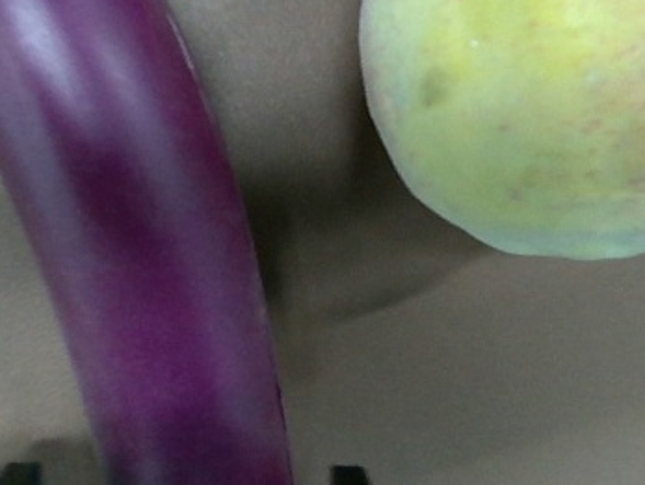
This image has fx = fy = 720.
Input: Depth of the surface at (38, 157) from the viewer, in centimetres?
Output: 11.8 centimetres from the camera.
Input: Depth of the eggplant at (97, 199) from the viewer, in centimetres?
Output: 12.0 centimetres from the camera.
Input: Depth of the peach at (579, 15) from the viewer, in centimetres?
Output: 10.3 centimetres from the camera.
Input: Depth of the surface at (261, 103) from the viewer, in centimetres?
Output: 15.6 centimetres from the camera.
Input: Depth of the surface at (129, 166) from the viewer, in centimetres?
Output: 12.1 centimetres from the camera.
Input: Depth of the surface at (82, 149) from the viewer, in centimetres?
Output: 11.8 centimetres from the camera.
